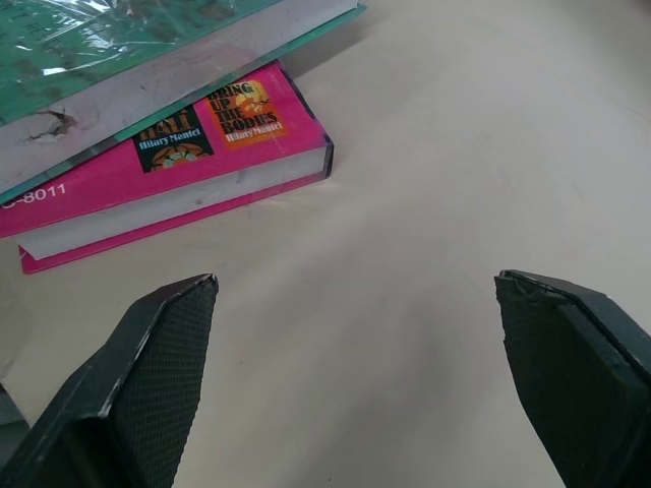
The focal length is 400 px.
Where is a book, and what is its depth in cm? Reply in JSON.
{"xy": [242, 146], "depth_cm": 18.3}
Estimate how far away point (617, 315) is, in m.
0.068
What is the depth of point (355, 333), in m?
0.163
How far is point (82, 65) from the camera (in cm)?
16.2
